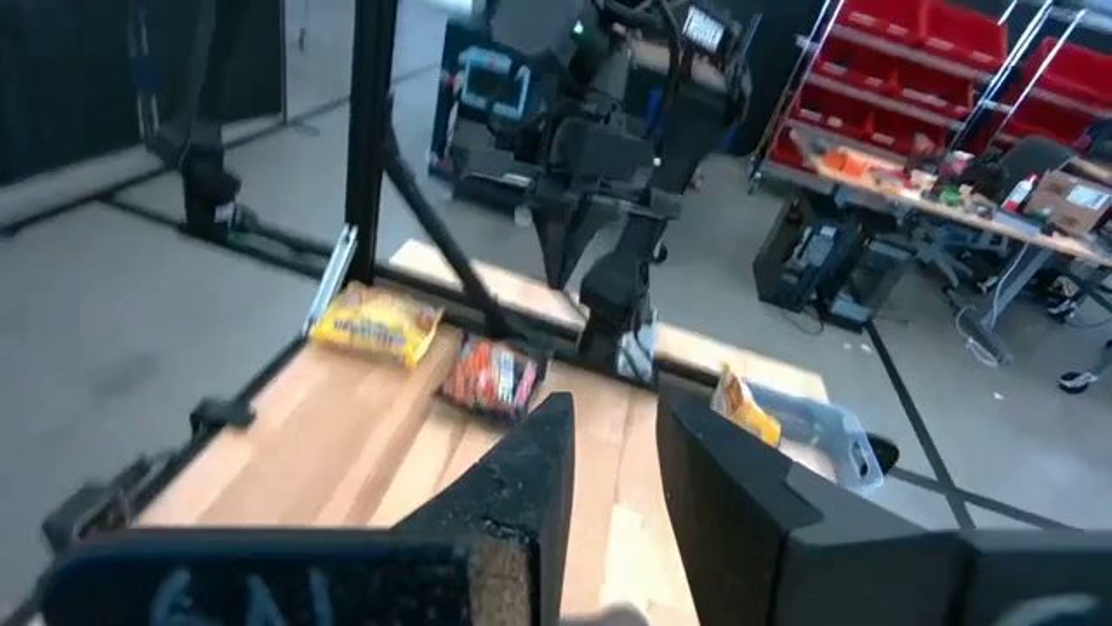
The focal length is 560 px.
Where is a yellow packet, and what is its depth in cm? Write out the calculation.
Location: (376, 322)
Endpoints: (327, 308), (431, 338)
Span in pixels = √((431 - 327)² + (338 - 308)²) = 108 px
True span ≈ 13.7 cm
Depth = focal length · true span / span in pixels = 560 · 13.7 / 108 = 71.0 cm
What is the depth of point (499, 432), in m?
0.67
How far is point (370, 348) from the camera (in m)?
0.70
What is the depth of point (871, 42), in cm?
375.0
